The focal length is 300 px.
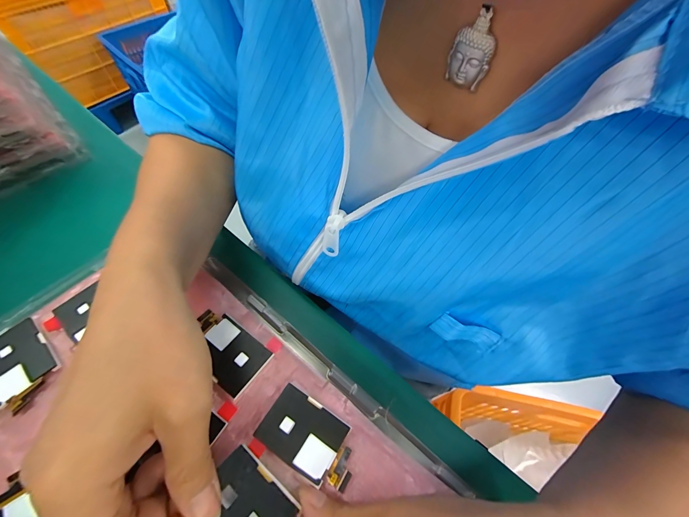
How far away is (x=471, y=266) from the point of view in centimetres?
18.1

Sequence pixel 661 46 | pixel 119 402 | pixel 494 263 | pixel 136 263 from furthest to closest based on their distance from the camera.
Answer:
1. pixel 494 263
2. pixel 136 263
3. pixel 119 402
4. pixel 661 46

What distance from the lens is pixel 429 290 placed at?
19.9cm

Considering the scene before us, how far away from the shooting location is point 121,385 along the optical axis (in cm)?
11.9

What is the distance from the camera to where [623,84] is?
9.4cm

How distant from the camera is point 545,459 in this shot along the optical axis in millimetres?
628

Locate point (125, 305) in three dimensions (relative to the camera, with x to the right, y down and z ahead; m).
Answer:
(-0.097, 0.021, 0.134)

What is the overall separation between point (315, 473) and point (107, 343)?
12.3cm

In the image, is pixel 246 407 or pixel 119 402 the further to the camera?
pixel 246 407

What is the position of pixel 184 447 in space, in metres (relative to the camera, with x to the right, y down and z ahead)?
(-0.071, 0.084, 0.134)

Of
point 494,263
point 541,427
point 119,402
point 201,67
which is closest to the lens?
point 119,402

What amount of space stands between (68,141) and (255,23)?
319 mm

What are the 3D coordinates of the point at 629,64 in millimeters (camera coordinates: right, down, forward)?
(89, -60, 94)

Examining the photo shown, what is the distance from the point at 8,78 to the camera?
0.277 meters

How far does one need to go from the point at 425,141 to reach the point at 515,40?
0.056m

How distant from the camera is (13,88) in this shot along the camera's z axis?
28.1cm

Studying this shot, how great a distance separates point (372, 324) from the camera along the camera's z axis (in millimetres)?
236

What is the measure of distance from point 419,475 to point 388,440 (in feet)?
0.077

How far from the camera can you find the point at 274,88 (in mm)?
171

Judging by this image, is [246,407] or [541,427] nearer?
[246,407]

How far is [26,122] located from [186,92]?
0.645 feet

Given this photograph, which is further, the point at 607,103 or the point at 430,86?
the point at 430,86

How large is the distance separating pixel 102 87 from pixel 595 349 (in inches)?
67.76
